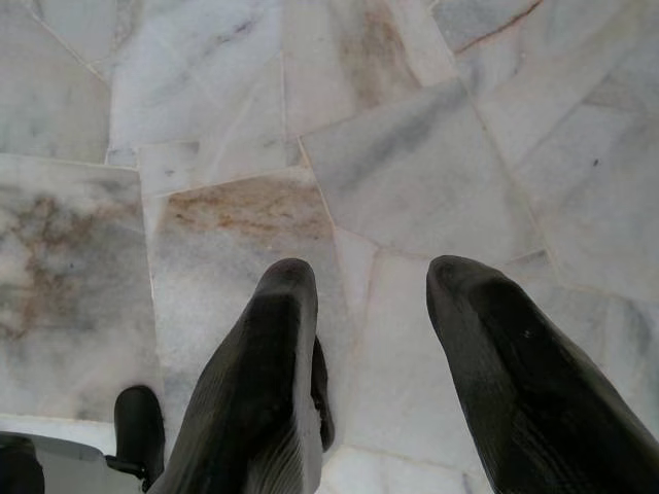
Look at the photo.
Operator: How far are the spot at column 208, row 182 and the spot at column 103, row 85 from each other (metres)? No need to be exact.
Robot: Somewhere around 0.28 m.
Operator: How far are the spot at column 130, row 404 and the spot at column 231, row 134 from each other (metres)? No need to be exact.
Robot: Somewhere around 0.48 m.
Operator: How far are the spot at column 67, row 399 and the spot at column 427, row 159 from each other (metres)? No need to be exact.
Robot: Somewhere around 0.73 m.
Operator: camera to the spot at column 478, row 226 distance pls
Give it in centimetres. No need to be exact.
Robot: Around 72 cm.
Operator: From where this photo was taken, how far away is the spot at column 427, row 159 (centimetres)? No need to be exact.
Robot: 74 cm or so.
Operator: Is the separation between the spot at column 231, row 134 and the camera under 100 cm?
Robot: Yes
